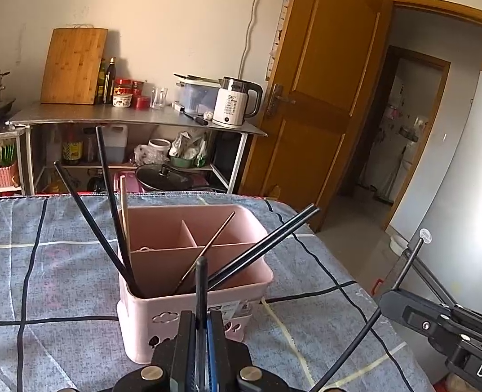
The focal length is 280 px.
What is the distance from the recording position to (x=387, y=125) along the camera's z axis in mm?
3183

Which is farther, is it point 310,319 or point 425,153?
point 425,153

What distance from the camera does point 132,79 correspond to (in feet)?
4.538

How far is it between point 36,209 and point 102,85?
1132mm

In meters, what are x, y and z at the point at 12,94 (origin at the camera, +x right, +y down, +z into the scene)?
(-1.204, -0.650, 1.069)

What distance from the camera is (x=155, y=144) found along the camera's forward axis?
1.582 m

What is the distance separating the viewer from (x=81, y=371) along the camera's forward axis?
20.5 centimetres

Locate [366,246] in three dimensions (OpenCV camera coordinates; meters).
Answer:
(1.143, 0.404, 2.282)

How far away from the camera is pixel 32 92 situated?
113.4cm

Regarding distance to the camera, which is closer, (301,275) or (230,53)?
(301,275)

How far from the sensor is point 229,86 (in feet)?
4.029

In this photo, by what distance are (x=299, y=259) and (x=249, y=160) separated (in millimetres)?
1103

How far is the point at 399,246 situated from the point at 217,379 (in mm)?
2744

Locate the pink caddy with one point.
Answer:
(188,293)

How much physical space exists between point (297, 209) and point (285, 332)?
1.624 metres

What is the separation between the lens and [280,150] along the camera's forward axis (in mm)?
1610

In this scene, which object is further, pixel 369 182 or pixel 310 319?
pixel 369 182

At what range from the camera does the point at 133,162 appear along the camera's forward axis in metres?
1.458
